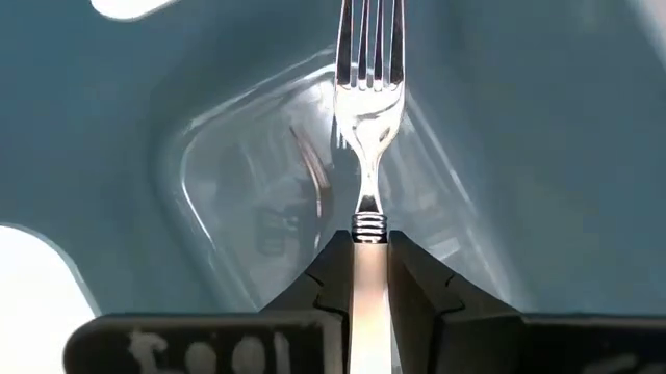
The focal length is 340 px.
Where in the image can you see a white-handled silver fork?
(366,114)

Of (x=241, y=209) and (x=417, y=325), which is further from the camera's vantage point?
(x=241, y=209)

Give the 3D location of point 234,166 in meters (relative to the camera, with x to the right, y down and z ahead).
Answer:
(-0.057, -0.012, 0.188)

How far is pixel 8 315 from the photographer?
169mm

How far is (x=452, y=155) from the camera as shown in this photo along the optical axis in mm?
193

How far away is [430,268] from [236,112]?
0.478 feet

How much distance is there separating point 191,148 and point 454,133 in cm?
14.7

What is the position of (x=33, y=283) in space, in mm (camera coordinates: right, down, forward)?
(-155, 48, 170)

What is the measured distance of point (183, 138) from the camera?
0.604 feet

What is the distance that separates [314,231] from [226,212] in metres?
0.05

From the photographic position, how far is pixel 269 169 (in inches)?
7.42

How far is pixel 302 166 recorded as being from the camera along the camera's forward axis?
189mm

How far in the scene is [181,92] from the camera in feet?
0.55

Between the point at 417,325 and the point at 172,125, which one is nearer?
the point at 417,325

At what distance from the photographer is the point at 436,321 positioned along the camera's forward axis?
2.44 inches

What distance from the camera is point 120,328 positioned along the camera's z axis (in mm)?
34
